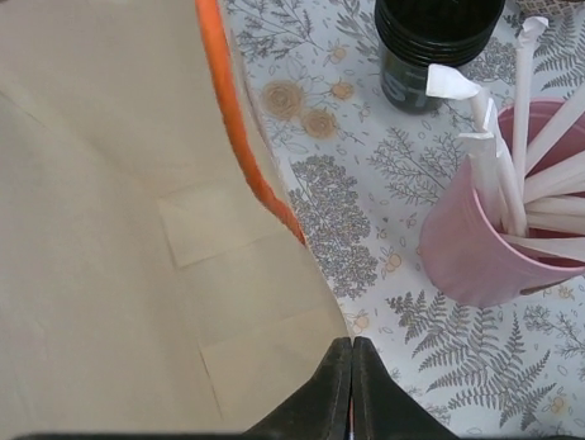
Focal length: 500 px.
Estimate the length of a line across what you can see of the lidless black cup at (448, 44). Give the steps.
Physical size: about 7.4 cm
Edges: (381, 44), (486, 44)
Size in pixels = 486 - 381 = 105 px
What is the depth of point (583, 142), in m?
0.310
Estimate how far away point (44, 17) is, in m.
0.225
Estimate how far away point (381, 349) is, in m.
0.416
